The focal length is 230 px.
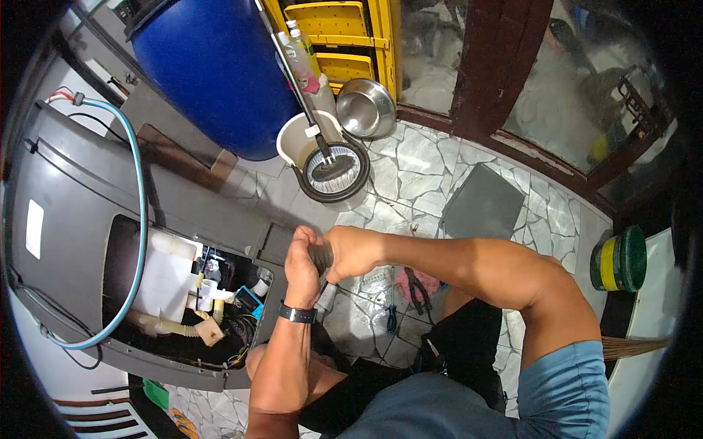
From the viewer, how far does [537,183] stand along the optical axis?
0.796 metres

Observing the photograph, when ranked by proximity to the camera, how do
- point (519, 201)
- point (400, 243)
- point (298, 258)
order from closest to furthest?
1. point (400, 243)
2. point (298, 258)
3. point (519, 201)

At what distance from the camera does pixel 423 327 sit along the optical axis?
742mm

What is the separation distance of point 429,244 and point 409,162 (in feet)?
2.455

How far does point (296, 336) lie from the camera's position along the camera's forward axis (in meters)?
0.312

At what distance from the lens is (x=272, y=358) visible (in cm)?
30.0

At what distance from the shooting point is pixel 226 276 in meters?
0.646

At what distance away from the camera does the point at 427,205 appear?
879 millimetres

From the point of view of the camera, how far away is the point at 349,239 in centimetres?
32.5

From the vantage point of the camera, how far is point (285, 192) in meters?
1.018

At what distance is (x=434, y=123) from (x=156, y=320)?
1.274 m

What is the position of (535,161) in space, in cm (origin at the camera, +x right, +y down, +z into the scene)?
(88.7, -25.4, 74.7)

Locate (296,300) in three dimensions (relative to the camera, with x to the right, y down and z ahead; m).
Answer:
(-0.074, 0.129, 0.324)

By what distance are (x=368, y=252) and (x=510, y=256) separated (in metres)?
0.189

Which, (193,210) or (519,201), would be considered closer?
(193,210)

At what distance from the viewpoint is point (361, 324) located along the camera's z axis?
789 millimetres

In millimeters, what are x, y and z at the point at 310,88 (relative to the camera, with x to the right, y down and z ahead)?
(-138, -508, 788)

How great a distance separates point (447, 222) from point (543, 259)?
26.32 inches

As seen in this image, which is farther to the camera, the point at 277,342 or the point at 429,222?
the point at 429,222

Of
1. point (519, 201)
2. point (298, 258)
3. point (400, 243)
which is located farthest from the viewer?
point (519, 201)

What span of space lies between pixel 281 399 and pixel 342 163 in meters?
0.719

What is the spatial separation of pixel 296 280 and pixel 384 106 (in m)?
0.742
